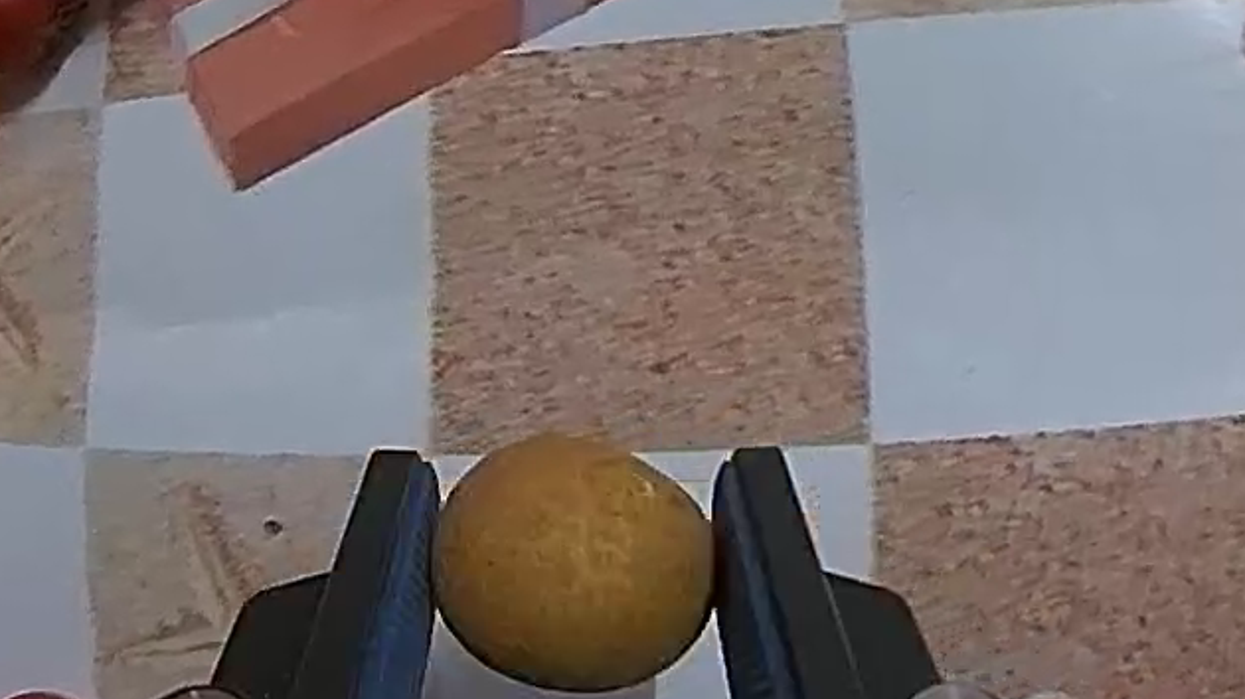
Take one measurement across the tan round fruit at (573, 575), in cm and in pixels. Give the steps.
Real span ≈ 2.4 cm
Endpoints: (573, 435), (573, 690)
Apparent span = 690 − 435 = 255 px
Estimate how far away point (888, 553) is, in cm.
16.5
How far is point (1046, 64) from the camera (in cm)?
17.3
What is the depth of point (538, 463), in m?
0.112
